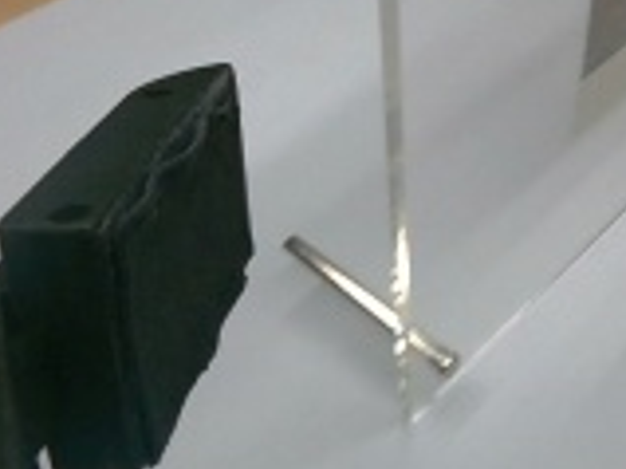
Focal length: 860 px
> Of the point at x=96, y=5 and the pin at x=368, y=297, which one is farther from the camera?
the point at x=96, y=5
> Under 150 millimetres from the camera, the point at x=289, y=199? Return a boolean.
false
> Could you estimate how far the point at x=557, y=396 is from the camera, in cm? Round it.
roughly 25 centimetres
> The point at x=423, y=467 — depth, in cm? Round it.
roughly 24 centimetres
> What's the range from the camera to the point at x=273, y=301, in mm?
roughly 290 millimetres
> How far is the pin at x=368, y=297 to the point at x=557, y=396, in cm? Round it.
roughly 7 centimetres
